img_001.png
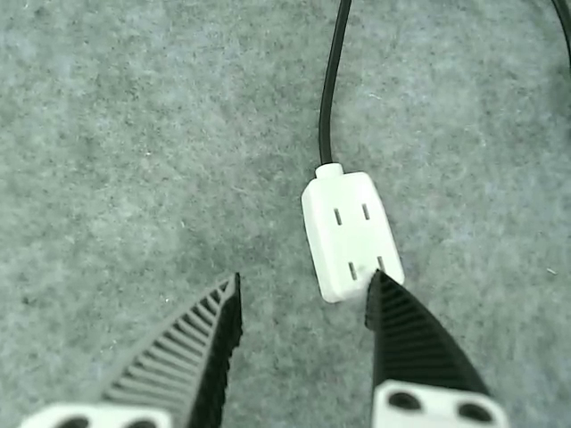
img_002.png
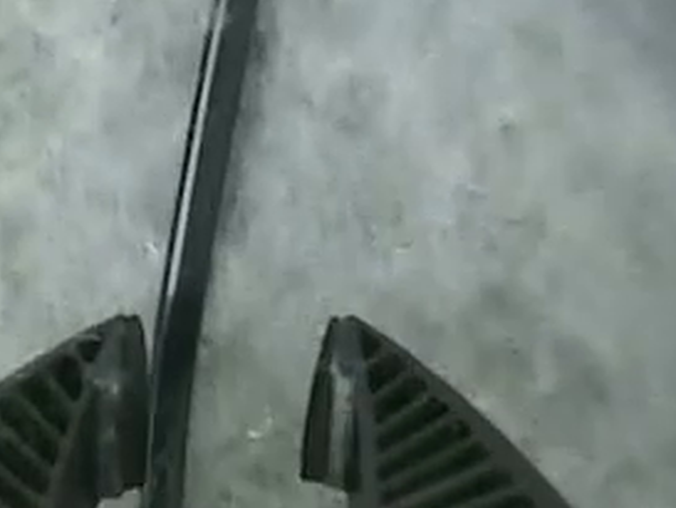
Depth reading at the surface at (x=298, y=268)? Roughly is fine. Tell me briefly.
Maybe 136 millimetres.

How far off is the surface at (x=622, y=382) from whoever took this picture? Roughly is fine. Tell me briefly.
It's about 146 millimetres away.

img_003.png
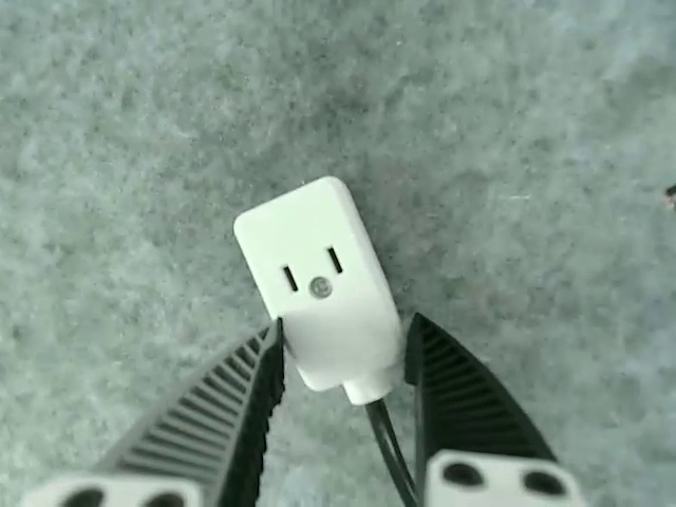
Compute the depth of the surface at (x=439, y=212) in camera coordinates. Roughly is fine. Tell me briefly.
Approximately 132 millimetres.

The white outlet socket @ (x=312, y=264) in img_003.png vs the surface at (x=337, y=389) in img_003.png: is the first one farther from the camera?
No.

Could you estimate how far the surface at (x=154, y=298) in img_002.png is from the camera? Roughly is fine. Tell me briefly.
I'd estimate 133 millimetres.

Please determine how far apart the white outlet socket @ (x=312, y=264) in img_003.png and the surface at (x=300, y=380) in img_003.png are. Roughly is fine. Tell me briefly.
Around 42 millimetres.

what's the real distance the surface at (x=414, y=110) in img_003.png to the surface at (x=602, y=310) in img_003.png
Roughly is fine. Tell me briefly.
approx 74 millimetres

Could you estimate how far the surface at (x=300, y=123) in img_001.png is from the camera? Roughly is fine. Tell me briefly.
That's 185 millimetres.

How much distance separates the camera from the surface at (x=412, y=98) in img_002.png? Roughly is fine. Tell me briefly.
The depth is 136 millimetres.

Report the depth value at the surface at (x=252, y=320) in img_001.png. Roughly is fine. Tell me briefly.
The depth is 165 millimetres.

